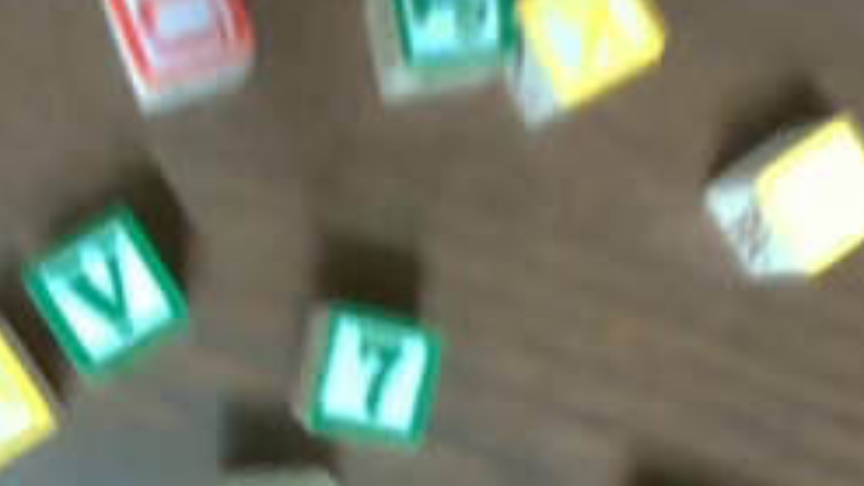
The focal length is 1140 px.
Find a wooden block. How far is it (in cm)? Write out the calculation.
Pixel: (806, 201)
Edges: (770, 144), (835, 260)
Size in the image = sqrt((835 - 770)**2 + (260 - 144)**2) = 133 px
Physical size ~ 3.5 cm
Depth = focal length * physical size / size in the image = 1140 * 3.5 / 133 = 30.0 cm
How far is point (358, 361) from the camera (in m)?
0.281
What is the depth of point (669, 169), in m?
0.320
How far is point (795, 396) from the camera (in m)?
0.328
